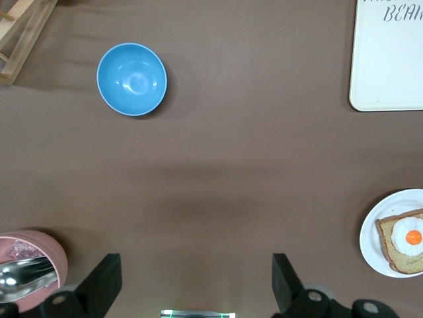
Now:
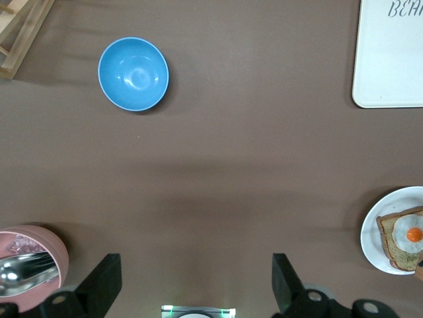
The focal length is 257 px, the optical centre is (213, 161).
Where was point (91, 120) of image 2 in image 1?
[90, 125]
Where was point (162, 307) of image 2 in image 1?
[162, 312]
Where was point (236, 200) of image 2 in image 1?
[235, 203]
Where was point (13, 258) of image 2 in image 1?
[12, 263]
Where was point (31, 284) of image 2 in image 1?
[30, 289]
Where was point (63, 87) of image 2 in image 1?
[62, 93]
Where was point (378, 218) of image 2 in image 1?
[377, 221]
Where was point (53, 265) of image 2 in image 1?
[52, 270]
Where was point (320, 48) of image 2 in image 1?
[317, 52]
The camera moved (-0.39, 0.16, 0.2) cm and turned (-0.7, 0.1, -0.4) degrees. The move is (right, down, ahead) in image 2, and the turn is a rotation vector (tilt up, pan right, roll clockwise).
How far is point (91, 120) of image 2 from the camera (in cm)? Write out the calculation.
Match in image 1: (90, 125)
Lens distortion: small
With the camera's turn undone = (90, 125) rotated by (0.7, -0.1, 0.4) degrees = (89, 121)
Shift in x = 89 - 91 = -2 px, too small to triangulate
Depth by eye ≈ 55.7 cm
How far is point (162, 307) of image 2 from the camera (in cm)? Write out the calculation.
Match in image 1: (162, 312)
Lens distortion: small
With the camera's turn undone = (162, 312) rotated by (0.7, -0.1, 0.4) degrees = (161, 308)
Shift in x = 161 - 162 = -1 px, too small to triangulate
Depth by eye ≈ 66.3 cm
